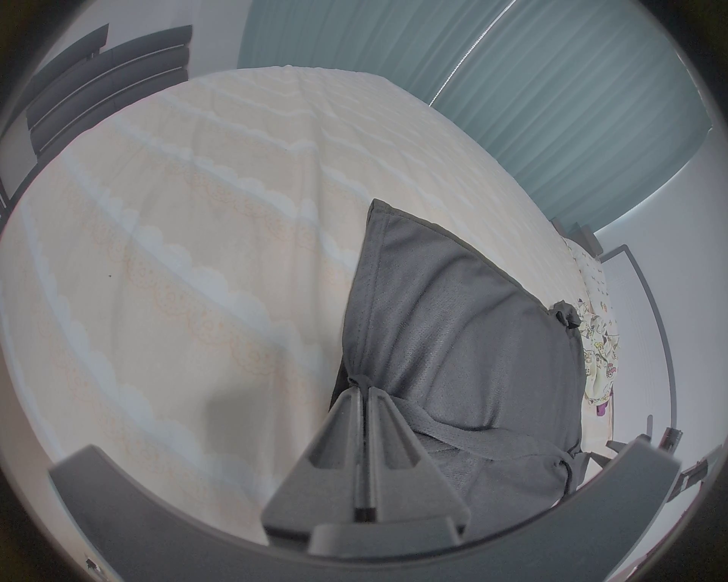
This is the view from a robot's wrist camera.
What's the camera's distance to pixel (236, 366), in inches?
3

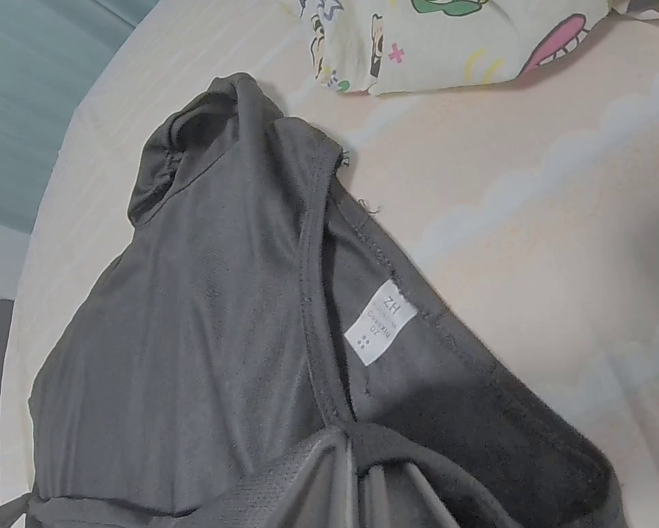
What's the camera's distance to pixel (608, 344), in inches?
4

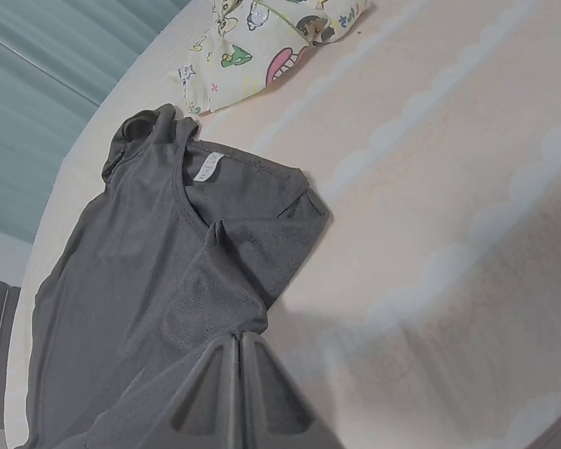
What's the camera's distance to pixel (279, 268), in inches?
6

